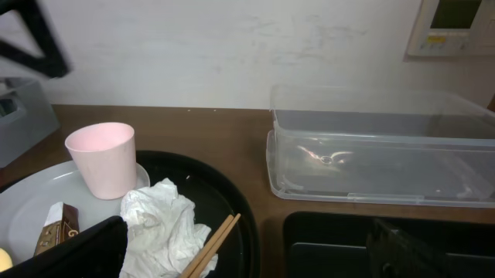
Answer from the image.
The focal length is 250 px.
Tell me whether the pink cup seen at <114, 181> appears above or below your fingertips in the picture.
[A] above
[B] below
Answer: [A]
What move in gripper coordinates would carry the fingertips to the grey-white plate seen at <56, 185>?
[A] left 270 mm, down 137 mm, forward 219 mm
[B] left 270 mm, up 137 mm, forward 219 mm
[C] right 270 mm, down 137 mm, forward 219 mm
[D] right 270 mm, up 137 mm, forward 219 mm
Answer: [A]
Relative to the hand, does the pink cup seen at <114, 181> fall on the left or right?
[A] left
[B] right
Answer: [A]
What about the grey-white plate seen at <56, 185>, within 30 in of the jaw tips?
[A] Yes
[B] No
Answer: [A]
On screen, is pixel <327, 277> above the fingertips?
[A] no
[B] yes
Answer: [A]
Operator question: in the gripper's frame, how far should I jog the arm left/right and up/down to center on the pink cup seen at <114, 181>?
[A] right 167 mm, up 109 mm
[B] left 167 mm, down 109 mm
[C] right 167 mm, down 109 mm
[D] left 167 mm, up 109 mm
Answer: [B]
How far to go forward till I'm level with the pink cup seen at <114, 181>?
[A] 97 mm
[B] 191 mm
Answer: [B]
